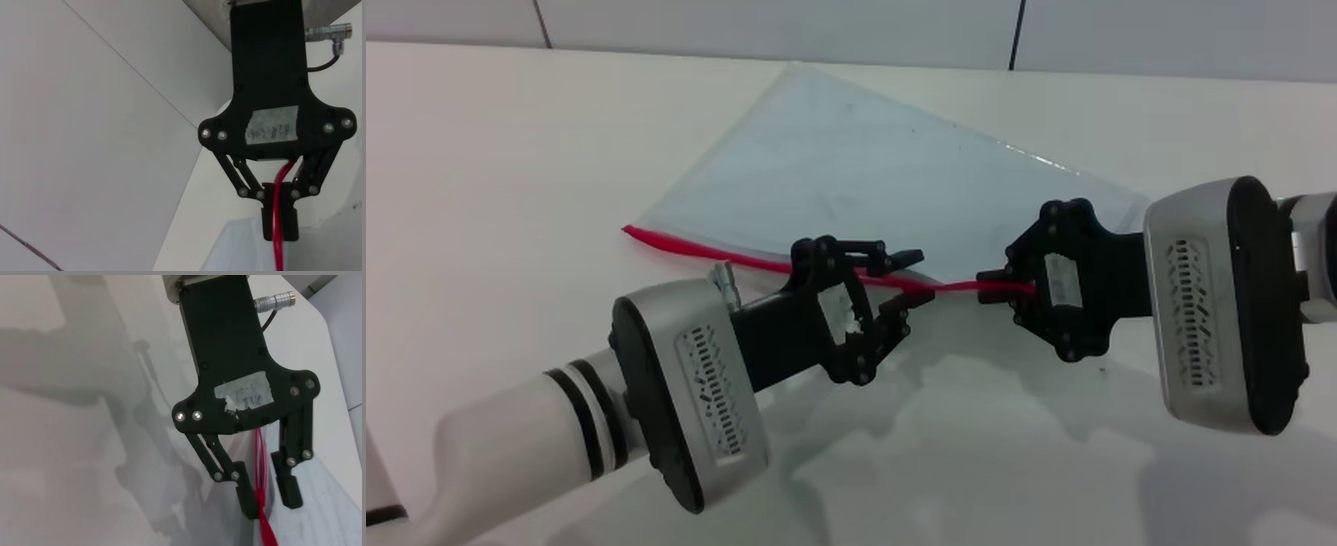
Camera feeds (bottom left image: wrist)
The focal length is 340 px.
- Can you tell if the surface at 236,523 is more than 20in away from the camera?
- no
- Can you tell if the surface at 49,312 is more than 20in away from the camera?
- no
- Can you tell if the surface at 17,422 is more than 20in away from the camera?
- no
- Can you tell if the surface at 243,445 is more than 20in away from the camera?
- no
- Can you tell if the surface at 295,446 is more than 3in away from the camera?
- yes
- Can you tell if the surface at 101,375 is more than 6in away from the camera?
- yes
